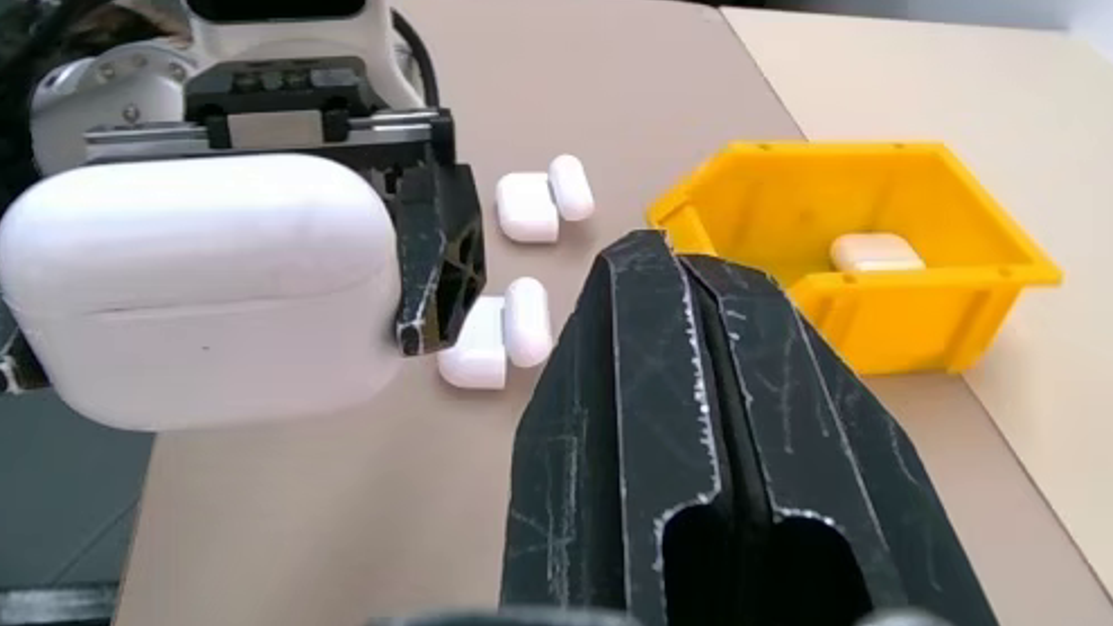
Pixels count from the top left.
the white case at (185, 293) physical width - 4.7 cm.
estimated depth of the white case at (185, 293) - 11.1 cm.
